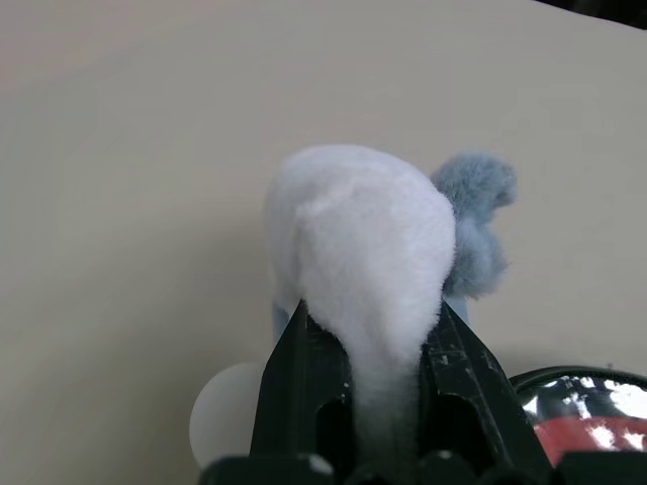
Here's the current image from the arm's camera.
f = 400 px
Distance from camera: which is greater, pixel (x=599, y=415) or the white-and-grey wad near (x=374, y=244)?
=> Farther: pixel (x=599, y=415)
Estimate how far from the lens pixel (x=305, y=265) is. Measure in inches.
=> Maybe 2.9 inches.
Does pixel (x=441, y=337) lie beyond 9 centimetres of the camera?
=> No.
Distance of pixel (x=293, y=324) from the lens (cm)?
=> Approximately 6.9 centimetres.
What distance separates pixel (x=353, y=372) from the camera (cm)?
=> Pixel (x=353, y=372) sits about 6.4 centimetres away.
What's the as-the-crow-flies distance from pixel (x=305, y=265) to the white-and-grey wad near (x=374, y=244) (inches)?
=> approx 0.5 inches
